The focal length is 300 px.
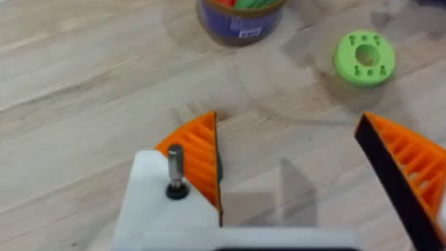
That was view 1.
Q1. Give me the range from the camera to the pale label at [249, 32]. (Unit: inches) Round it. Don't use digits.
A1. Eighteen inches

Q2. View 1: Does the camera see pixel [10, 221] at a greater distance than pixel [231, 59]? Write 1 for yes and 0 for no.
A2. 0

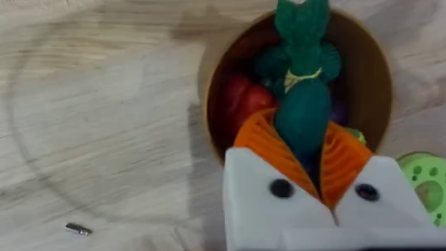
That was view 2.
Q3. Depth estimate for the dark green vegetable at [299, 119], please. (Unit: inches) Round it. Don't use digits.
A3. Six inches

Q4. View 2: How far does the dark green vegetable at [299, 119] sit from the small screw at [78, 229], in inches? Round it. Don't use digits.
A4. Ten inches

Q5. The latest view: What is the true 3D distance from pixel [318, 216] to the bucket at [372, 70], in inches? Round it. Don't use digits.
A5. Six inches

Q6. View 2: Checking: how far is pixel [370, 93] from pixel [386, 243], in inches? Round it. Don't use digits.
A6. Six inches

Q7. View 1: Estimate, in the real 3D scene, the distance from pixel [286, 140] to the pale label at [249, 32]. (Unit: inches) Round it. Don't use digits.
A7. Seven inches

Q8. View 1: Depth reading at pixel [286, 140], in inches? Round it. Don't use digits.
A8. Eighteen inches

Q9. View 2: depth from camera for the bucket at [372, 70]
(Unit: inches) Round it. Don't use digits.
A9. Nine inches

